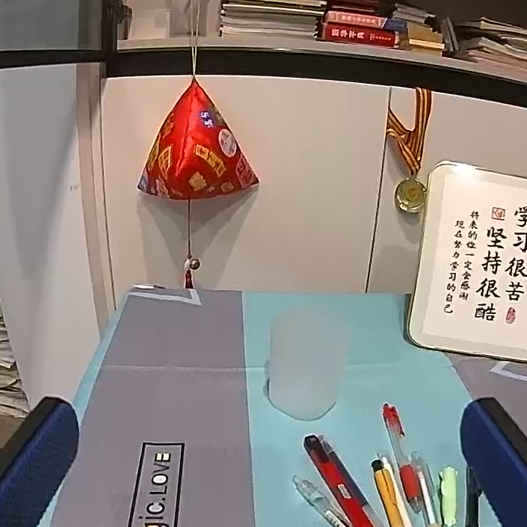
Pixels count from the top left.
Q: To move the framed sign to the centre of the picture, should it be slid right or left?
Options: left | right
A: left
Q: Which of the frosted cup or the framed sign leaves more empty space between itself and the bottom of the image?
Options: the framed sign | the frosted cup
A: the framed sign
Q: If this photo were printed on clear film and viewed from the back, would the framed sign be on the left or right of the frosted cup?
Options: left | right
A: left
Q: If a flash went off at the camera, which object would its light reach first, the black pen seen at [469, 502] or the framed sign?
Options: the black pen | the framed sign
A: the black pen
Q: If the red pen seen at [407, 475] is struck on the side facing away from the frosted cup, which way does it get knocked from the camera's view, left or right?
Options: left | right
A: left
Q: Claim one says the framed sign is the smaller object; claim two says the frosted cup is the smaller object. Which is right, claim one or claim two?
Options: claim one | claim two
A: claim two
